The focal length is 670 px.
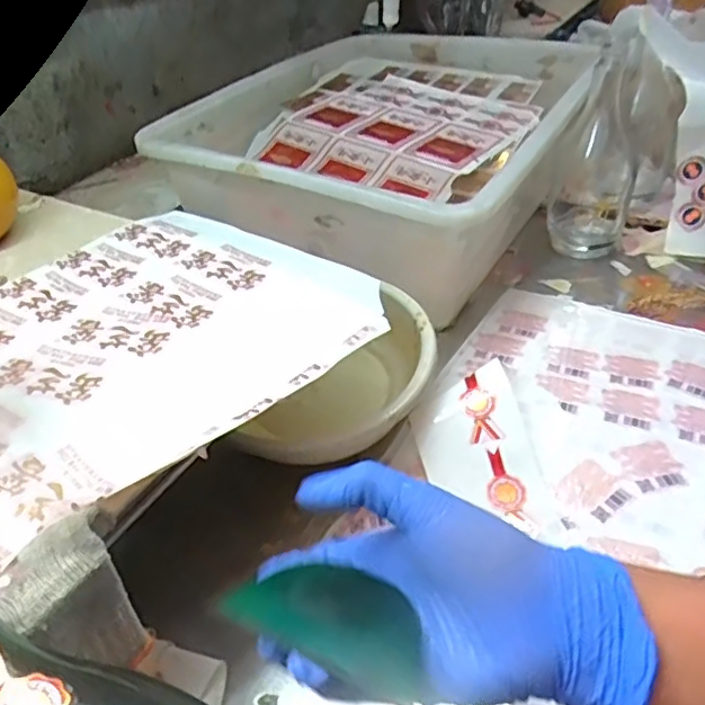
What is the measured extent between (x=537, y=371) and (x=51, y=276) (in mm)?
396

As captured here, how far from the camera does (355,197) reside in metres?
0.540

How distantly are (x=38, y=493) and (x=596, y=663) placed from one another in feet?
0.882

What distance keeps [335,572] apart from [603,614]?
118 mm

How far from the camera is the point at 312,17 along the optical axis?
4.057ft

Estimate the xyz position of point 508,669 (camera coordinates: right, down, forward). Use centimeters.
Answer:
(6.1, 12.3, 26.0)

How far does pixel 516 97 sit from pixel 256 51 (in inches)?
21.45

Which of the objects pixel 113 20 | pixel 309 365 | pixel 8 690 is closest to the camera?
pixel 8 690

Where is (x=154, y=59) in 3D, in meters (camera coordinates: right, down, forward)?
(-0.287, -0.426, 0.967)

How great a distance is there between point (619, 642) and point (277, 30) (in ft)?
3.842

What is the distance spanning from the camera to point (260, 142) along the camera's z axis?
0.742 meters

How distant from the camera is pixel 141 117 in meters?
0.980

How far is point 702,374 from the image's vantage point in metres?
0.563

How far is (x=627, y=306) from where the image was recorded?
2.155 ft

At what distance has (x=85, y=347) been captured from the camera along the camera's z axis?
1.408 ft

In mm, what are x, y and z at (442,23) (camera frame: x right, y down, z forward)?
(145, -532, 1077)

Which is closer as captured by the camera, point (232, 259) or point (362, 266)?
point (232, 259)

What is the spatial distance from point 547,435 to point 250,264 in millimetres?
260

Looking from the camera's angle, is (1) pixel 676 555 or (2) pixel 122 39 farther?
(2) pixel 122 39

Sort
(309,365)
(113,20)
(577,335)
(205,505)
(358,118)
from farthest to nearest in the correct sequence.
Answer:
(113,20) > (358,118) > (577,335) > (205,505) > (309,365)

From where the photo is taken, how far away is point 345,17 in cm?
125.6

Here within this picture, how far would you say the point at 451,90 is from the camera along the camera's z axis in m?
0.811

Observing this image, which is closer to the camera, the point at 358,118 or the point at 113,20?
the point at 358,118
